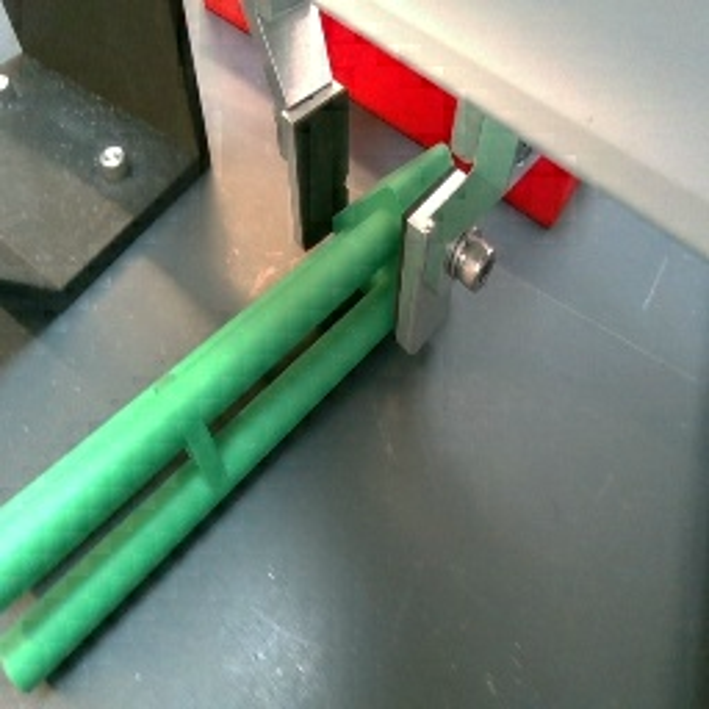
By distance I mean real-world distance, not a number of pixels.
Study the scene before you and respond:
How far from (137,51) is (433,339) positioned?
144 mm

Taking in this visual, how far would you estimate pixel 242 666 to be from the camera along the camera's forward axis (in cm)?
10.5

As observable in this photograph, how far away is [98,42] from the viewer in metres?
0.180

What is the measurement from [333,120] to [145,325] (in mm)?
83

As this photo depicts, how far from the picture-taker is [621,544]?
122 millimetres

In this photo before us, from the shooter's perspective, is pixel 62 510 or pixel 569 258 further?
pixel 569 258

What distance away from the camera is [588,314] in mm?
162

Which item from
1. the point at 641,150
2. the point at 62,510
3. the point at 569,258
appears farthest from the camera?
the point at 569,258

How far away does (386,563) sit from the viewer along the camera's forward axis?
118mm

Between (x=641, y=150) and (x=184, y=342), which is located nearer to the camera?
(x=641, y=150)

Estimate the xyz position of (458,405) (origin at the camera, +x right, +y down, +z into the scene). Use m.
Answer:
(0.037, 0.013, 0.141)

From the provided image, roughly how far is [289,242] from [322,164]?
35 mm

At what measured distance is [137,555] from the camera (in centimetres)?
11.0

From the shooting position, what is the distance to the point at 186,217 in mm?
177

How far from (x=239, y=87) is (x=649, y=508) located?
22.4 cm

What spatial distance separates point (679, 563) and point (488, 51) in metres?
0.119

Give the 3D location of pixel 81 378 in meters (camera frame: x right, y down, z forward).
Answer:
(-0.087, 0.006, 0.140)

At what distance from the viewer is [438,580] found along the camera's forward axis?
11.6 centimetres

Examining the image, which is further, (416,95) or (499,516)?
(416,95)

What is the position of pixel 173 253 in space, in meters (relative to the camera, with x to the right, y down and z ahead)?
(-0.067, -0.029, 0.167)

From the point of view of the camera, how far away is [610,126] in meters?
0.062

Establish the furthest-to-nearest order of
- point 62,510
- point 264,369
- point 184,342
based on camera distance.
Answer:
point 184,342 → point 264,369 → point 62,510

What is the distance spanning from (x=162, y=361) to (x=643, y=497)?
155 millimetres
